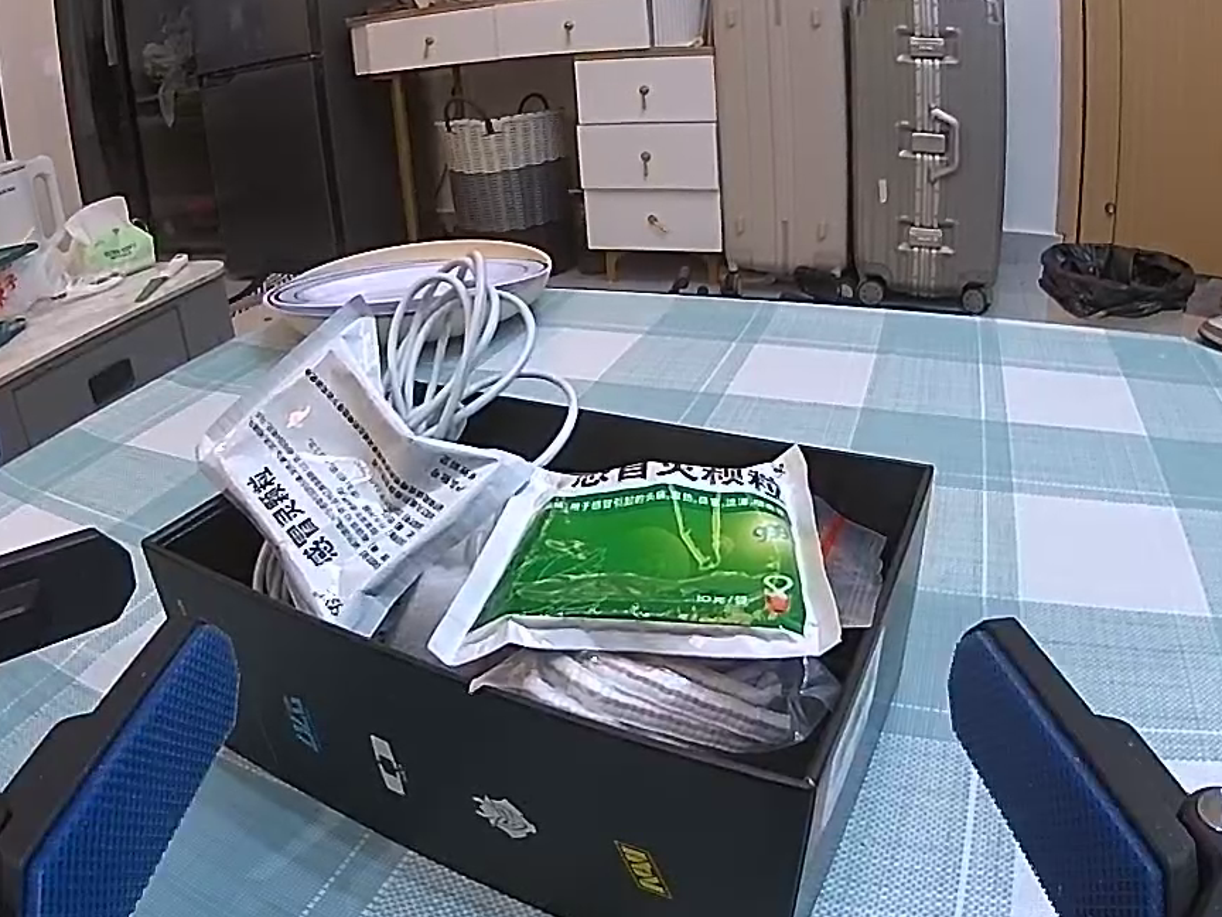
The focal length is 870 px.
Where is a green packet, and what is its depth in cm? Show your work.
Location: (659, 558)
Opposite edges: (461, 584), (819, 550)
Size in the image = √((819 − 461)² + (584 − 550)²) = 360 px
Real size ≈ 7.6 cm
Depth = focal length × real size / size in the image = 870 × 7.6 / 360 = 18.4 cm
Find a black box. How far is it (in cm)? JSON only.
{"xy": [682, 852], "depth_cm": 14.6}
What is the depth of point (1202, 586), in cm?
26.3
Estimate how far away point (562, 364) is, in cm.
50.9
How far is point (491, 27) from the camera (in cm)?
203.3
